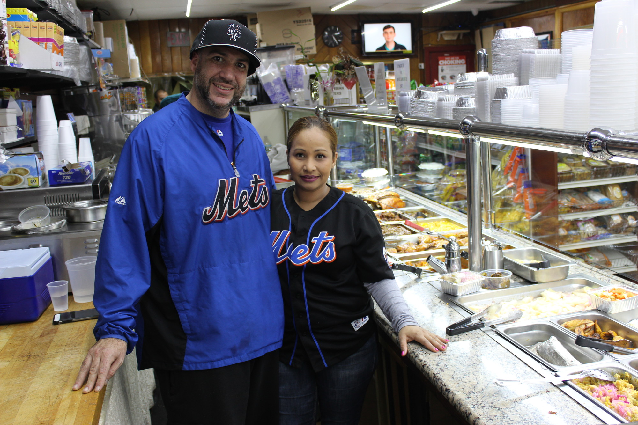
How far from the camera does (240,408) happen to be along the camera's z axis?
65.0 inches

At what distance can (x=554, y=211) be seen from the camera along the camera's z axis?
3.71 meters

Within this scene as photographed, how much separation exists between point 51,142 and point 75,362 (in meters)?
2.09

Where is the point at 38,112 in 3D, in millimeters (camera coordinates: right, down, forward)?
(-1898, -679, 3256)

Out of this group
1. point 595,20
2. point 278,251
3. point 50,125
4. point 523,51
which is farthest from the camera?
point 50,125

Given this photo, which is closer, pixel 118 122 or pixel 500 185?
pixel 500 185

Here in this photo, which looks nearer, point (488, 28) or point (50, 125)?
point (50, 125)

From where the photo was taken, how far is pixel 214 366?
158 centimetres

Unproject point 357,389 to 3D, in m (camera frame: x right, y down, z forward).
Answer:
(0.15, 0.66, 1.80)

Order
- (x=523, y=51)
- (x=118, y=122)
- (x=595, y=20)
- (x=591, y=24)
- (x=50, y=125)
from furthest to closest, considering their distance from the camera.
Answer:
(x=591, y=24), (x=118, y=122), (x=50, y=125), (x=523, y=51), (x=595, y=20)

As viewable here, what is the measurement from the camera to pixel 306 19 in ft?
30.1

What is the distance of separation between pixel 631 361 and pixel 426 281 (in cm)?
88

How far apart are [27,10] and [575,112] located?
2.94m

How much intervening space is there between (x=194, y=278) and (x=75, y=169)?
1.74 m

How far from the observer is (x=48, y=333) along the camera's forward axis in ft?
6.21

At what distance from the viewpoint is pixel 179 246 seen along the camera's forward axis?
1.55 meters

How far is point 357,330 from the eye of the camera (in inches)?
69.8

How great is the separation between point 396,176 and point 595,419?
2.98 meters

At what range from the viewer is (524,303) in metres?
1.91

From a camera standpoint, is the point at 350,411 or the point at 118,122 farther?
the point at 118,122

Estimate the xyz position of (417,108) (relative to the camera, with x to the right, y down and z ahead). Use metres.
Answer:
(0.53, -0.56, 2.60)

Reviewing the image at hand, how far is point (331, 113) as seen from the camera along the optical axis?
338 centimetres

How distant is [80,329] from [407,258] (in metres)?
1.58
